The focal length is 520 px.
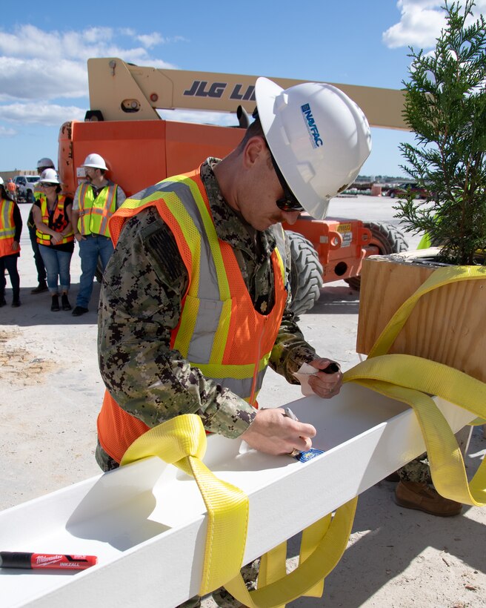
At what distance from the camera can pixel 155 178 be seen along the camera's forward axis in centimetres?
651

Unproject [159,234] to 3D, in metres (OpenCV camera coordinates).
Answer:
(-0.22, -0.18, 1.37)

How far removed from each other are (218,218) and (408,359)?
32.1 inches

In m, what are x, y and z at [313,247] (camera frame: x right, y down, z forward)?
(0.86, -0.70, 6.35)

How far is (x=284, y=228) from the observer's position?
274 inches

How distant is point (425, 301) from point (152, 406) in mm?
1079

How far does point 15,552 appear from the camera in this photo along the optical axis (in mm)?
1084

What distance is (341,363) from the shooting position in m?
4.98

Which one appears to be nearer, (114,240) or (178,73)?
(114,240)

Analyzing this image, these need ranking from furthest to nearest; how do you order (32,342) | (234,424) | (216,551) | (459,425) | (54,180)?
1. (54,180)
2. (32,342)
3. (459,425)
4. (234,424)
5. (216,551)

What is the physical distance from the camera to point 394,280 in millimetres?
1963

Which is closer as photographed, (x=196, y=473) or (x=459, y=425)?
(x=196, y=473)

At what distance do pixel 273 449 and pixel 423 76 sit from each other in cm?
153

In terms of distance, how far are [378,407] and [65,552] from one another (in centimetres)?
118

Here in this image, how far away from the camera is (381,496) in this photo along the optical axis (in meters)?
3.04

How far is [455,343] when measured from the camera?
1.84m

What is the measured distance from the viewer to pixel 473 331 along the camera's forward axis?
5.86ft

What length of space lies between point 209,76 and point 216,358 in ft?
20.9

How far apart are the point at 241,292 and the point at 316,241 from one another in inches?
212

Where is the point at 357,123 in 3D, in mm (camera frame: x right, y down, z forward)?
(328, -517, 1479)

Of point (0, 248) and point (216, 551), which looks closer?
point (216, 551)

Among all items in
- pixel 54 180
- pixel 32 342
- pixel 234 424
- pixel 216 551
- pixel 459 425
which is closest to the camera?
pixel 216 551

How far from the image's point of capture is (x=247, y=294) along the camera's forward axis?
1.55m
